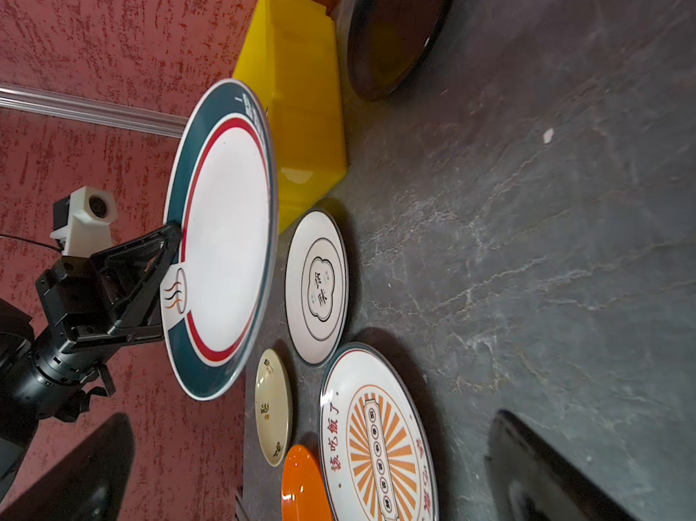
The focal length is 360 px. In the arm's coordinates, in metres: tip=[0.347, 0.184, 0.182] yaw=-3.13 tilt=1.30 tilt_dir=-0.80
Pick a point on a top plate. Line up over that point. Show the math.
Top plate: at (222, 190)
Where the gripper would land: (664, 399)
Gap right in the picture ≈ -0.129 m
Gap up in the picture ≈ 0.116 m
Picture right, in the arm's axes = (cos(yaw), sin(yaw)) = (cos(-3.13), sin(-3.13)) = (-1.000, -0.012)
Picture up, in the arm's axes = (-sin(yaw), cos(yaw)) = (0.012, -1.000)
Move = gap right × picture right + gap up × picture up = -0.129 × (-1.000, -0.012) + 0.116 × (0.012, -1.000) = (0.130, -0.114) m
New position = tip + move = (0.347, 0.184) + (0.130, -0.114) = (0.477, 0.070) m
Distance to move = √(0.130² + (-0.114)²) = 0.173 m
Lined up before moving (within 0.02 m)? 0.173 ≥ 0.02, so no
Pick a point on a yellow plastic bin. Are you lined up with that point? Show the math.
Yellow plastic bin: at (287, 65)
Where the gripper would land: (664, 399)
Gap right in the picture ≈ -0.220 m
Gap up in the picture ≈ 0.309 m
Picture right, in the arm's axes = (cos(yaw), sin(yaw)) = (cos(-3.13), sin(-3.13)) = (-1.000, -0.012)
Picture up, in the arm's axes = (-sin(yaw), cos(yaw)) = (0.012, -1.000)
Move = gap right × picture right + gap up × picture up = -0.220 × (-1.000, -0.012) + 0.309 × (0.012, -1.000) = (0.224, -0.306) m
New position = tip + move = (0.347, 0.184) + (0.224, -0.306) = (0.571, -0.122) m
Distance to move = √(0.224² + (-0.306)²) = 0.379 m
Lined up (within 0.02 m)? 0.379 ≥ 0.02, so no
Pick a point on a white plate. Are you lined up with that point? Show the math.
White plate: at (316, 261)
Where the gripper would land: (664, 399)
Gap right in the picture ≈ -0.321 m
Gap up in the picture ≈ 0.124 m
Picture right, in the arm's axes = (cos(yaw), sin(yaw)) = (cos(-3.13), sin(-3.13)) = (-1.000, -0.012)
Picture up, in the arm's axes = (-sin(yaw), cos(yaw)) = (0.012, -1.000)
Move = gap right × picture right + gap up × picture up = -0.321 × (-1.000, -0.012) + 0.124 × (0.012, -1.000) = (0.322, -0.120) m
New position = tip + move = (0.347, 0.184) + (0.322, -0.120) = (0.669, 0.064) m
Distance to move = √(0.322² + (-0.120)²) = 0.344 m
Lined up (within 0.02 m)? 0.344 ≥ 0.02, so no
